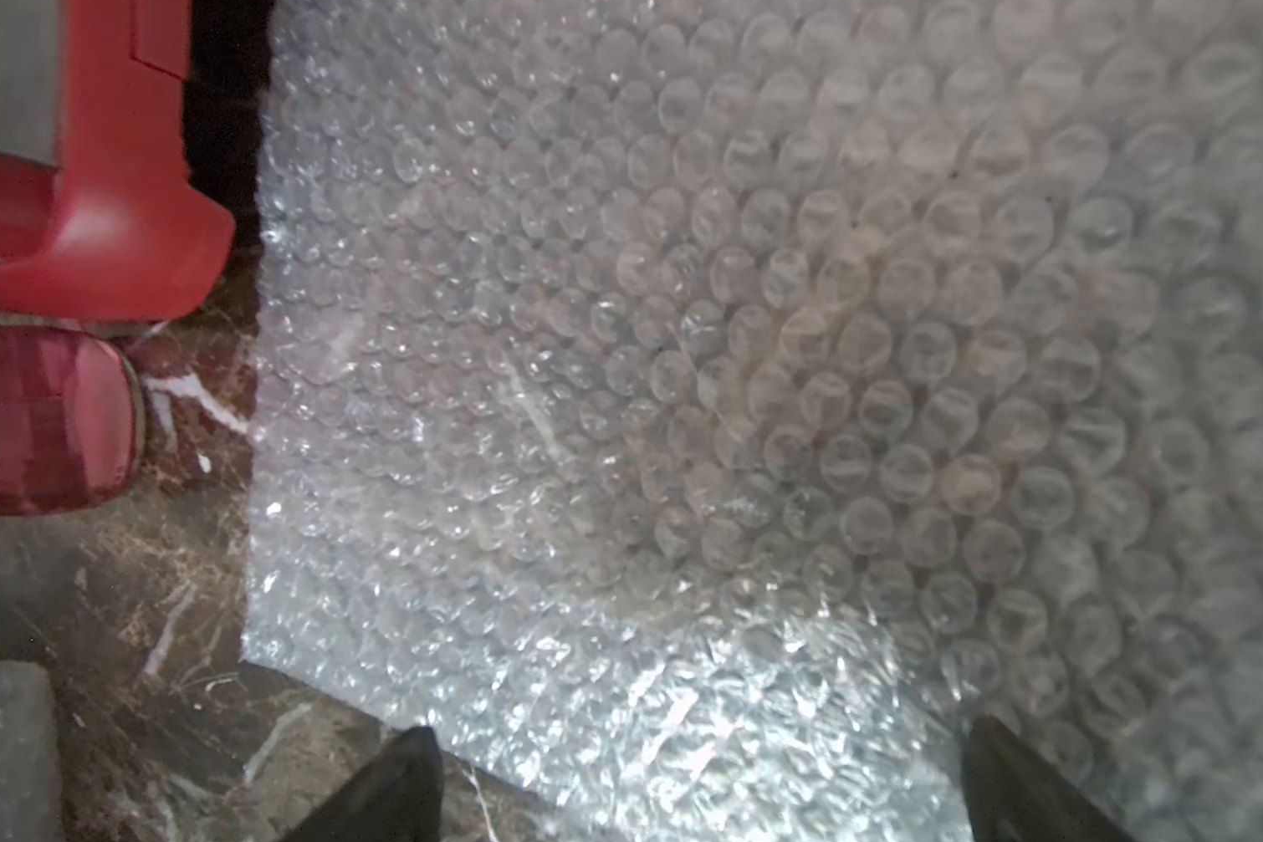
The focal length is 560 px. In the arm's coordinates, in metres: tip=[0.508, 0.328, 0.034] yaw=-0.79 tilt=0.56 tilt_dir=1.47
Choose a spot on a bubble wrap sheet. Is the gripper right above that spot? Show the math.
Bubble wrap sheet: pixel (884, 338)
Going straight down, the gripper lands at: (732, 710)
Offset right in the picture ≈ 0.027 m
Offset up in the picture ≈ 0.065 m
Picture right, in the arm's axes = (cos(yaw), sin(yaw)) = (cos(-0.79), sin(-0.79)) = (0.704, -0.710)
Picture up, in the arm's axes = (-sin(yaw), cos(yaw)) = (0.710, 0.704)
Move = offset right × picture right + offset up × picture up = 0.027 × (0.704, -0.710) + 0.065 × (0.710, 0.704) = (0.065, 0.027) m
Goal = tip + move = (0.508, 0.328) + (0.065, 0.027) = (0.573, 0.355) m
Distance to move = √(0.065² + 0.027²) = 0.070 m
Lined up (within 0.02 m)? 0.070 ≥ 0.02, so no
